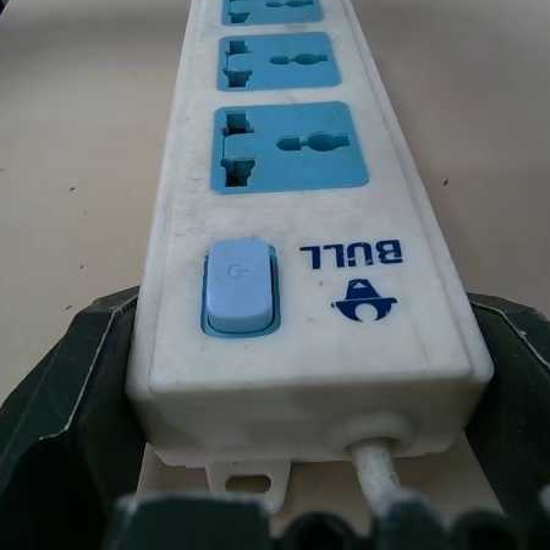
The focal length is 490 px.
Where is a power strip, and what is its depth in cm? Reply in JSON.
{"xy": [289, 197], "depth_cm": 9.4}
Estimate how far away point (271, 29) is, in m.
0.146
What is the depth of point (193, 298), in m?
0.078
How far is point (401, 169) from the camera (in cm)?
9.8
